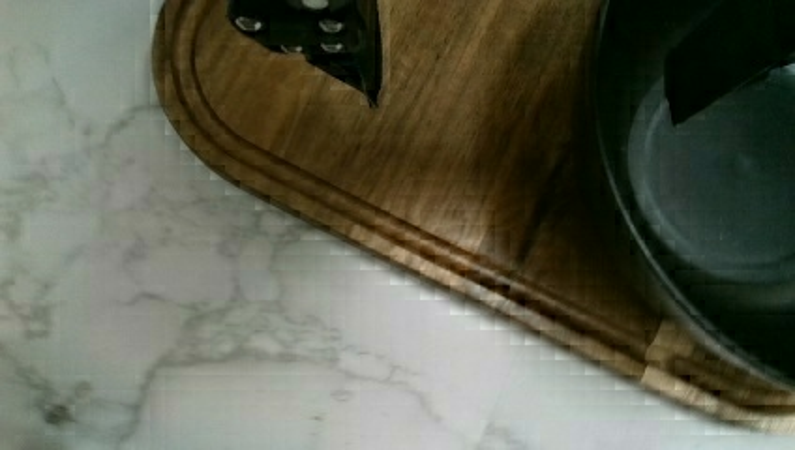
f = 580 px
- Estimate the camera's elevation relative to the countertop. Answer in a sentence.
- The camera is at 9.1 inches.
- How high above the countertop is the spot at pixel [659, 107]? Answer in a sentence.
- It's 0.7 inches up.
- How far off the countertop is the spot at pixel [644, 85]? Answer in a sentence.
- Its height is 1.0 inches.
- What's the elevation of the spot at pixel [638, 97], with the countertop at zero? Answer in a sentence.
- It's 0.9 inches up.
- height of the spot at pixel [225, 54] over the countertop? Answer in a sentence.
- Its height is 0.6 inches.
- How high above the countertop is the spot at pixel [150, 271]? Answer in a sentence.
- It's 0.0 inches up.
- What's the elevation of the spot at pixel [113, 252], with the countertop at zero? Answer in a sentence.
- It's 0.0 inches up.
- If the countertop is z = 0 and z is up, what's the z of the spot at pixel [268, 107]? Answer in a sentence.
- Its height is 0.6 inches.
